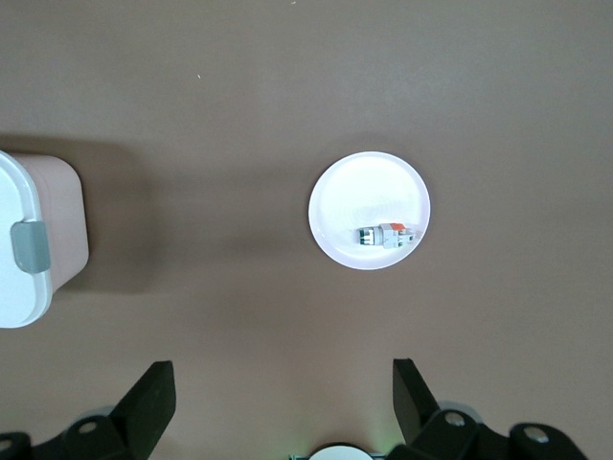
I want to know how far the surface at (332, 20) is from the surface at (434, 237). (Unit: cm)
35.5 cm
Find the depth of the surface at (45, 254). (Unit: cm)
46.0 cm
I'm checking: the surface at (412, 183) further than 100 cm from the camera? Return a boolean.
false
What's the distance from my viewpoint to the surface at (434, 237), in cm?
59.3 cm
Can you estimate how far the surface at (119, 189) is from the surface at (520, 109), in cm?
62.2 cm
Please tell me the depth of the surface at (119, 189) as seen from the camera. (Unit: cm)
58.6 cm
